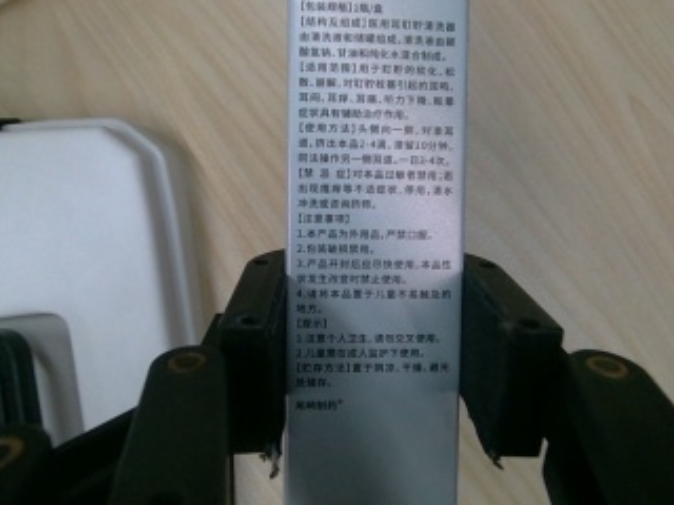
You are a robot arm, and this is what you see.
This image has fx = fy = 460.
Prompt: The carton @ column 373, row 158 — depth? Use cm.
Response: 9.0

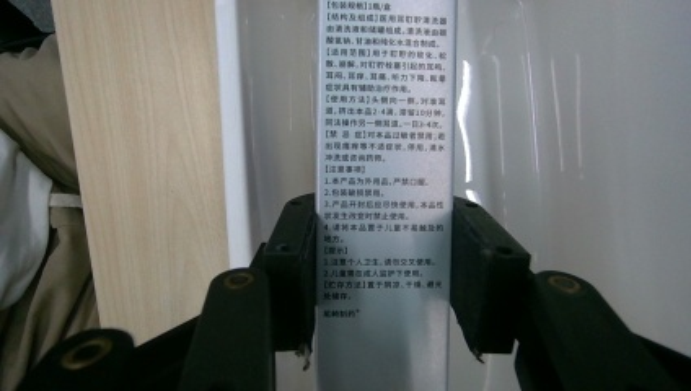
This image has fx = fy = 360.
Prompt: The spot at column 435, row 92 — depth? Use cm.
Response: 8.9

